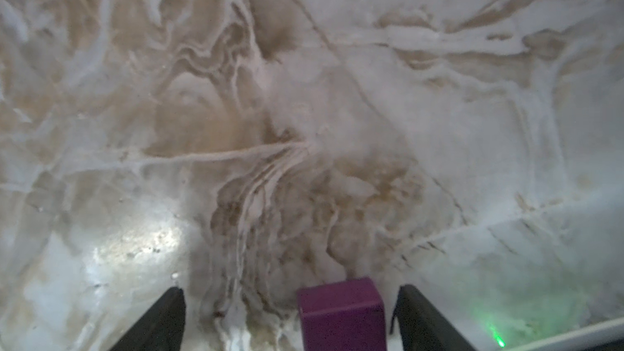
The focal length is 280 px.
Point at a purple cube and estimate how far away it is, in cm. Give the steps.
Pixel: (343, 321)
Endpoints: (303, 344), (385, 334)
Span in pixels = sqrt((385 - 303)**2 + (344 - 334)**2) = 83 px
True span ~ 2.8 cm
Distance from the camera = focal length * true span / span in pixels = 280 * 2.8 / 83 = 9.4 cm
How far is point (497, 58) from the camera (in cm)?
9.8
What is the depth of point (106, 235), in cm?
9.8
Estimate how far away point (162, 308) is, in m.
0.08
